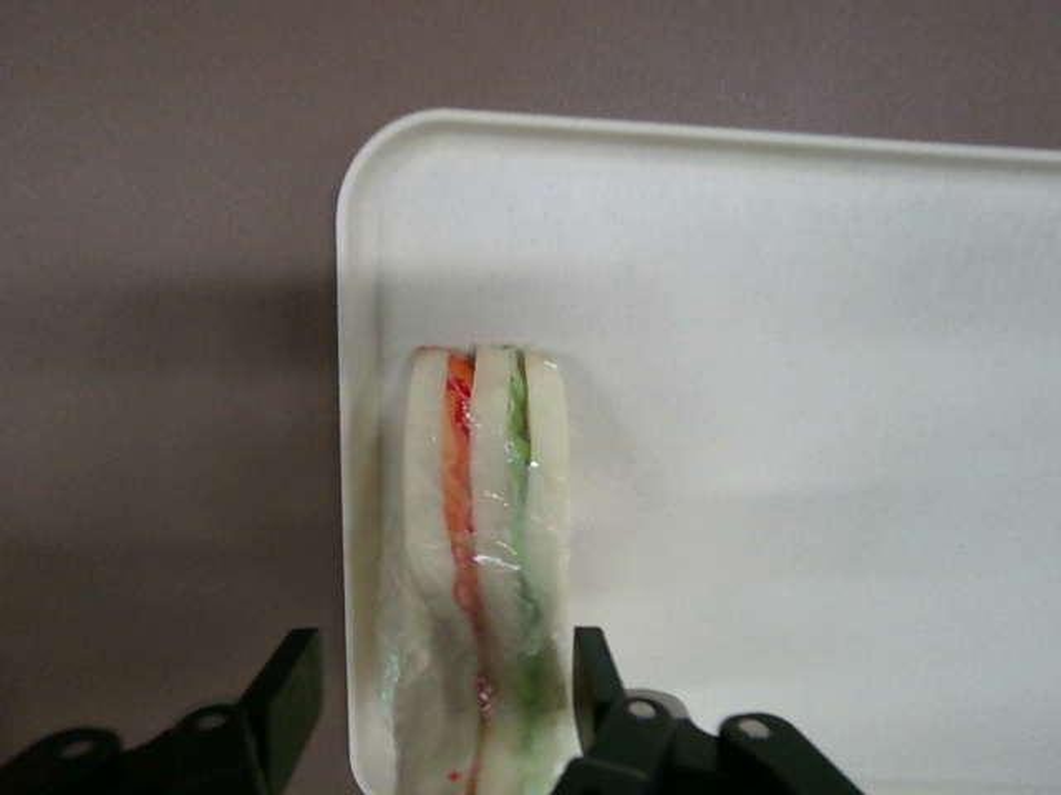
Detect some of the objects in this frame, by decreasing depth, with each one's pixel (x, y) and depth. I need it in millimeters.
white tray: [814, 383]; 228 mm
wrapped sandwich: [479, 704]; 158 mm

